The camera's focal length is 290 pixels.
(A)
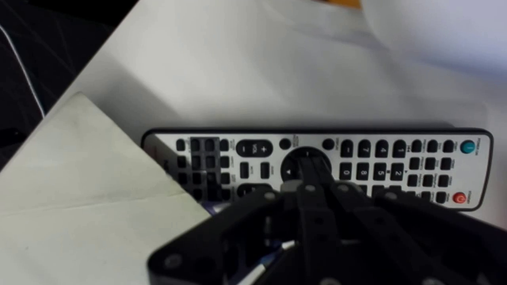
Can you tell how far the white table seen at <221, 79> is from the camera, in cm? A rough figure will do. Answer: 17 centimetres, roughly.
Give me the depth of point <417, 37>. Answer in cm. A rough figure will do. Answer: It's about 17 centimetres away.
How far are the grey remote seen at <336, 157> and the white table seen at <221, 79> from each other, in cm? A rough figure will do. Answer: About 8 centimetres.
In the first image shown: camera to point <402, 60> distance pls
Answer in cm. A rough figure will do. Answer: 17 centimetres from the camera.
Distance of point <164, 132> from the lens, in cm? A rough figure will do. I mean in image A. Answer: About 17 centimetres.
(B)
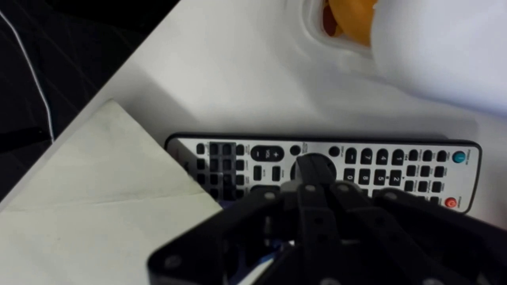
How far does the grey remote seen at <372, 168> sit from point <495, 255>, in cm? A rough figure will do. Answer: I get 10 centimetres.
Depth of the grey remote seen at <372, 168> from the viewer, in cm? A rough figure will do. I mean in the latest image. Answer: Looks like 19 centimetres.
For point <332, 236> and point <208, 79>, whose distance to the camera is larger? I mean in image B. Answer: Point <208, 79> lies farther out.
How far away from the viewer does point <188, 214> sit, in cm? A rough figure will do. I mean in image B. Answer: Somewhere near 18 centimetres.
